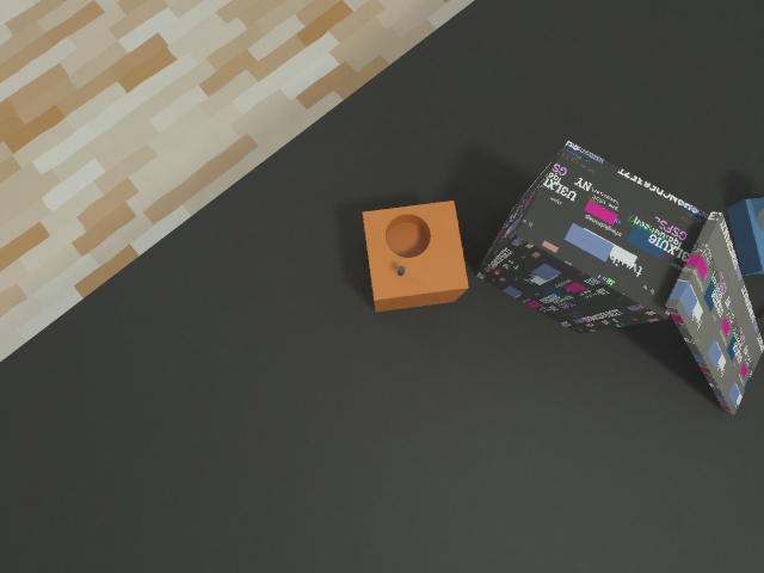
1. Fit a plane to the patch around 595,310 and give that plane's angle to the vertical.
0 deg
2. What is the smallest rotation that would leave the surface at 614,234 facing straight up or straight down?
0 deg
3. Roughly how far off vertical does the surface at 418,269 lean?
90 deg
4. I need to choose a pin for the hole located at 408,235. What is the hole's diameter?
35 millimeters
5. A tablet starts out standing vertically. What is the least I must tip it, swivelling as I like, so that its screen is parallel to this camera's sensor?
80 deg
